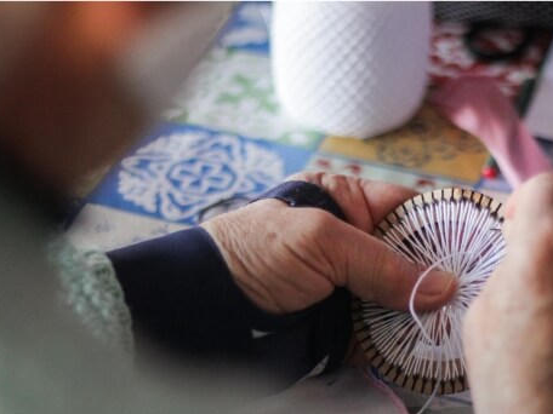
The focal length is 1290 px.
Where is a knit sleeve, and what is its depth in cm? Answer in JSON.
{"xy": [95, 294], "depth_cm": 53.8}
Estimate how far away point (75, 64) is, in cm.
40.8
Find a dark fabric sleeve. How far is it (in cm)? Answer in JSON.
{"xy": [222, 312], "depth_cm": 60.4}
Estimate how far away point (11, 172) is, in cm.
41.0
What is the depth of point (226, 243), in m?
0.620
